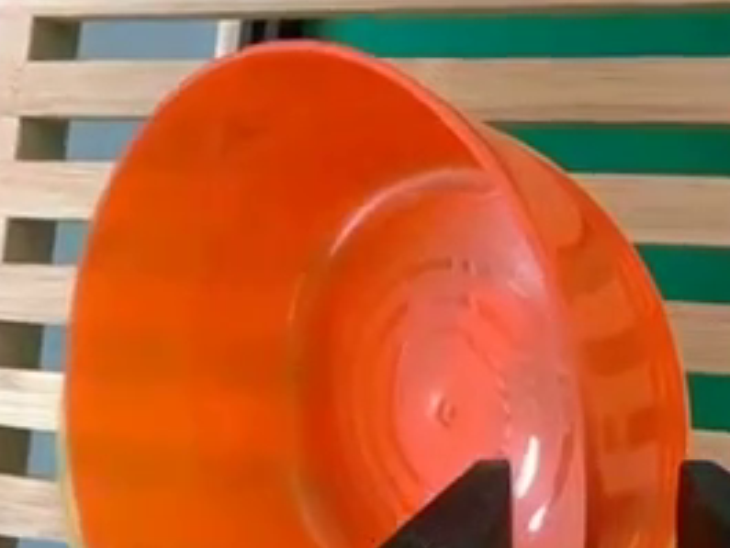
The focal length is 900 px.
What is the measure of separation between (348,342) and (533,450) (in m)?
0.045

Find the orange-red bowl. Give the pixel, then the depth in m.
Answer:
[370, 362], 0.178 m

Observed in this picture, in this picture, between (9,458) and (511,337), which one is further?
(9,458)

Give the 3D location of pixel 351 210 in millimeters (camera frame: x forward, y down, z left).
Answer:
(178, -12, 2)

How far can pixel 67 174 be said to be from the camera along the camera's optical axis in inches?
9.65

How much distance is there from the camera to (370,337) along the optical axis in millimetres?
178

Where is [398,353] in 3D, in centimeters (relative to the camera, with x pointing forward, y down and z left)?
(17.5, 1.6, -0.7)

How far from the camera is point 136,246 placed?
17.5cm

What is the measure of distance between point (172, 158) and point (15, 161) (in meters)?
0.103

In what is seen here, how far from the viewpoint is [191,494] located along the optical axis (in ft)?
0.585

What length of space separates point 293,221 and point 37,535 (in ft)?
0.368

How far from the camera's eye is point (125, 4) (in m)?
0.245

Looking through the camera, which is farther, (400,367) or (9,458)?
(9,458)

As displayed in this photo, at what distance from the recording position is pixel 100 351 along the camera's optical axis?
0.576 feet

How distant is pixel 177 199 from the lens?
0.172 metres

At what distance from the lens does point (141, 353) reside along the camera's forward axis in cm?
17.9

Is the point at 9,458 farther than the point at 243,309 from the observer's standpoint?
Yes

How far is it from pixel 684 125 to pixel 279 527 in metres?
0.121
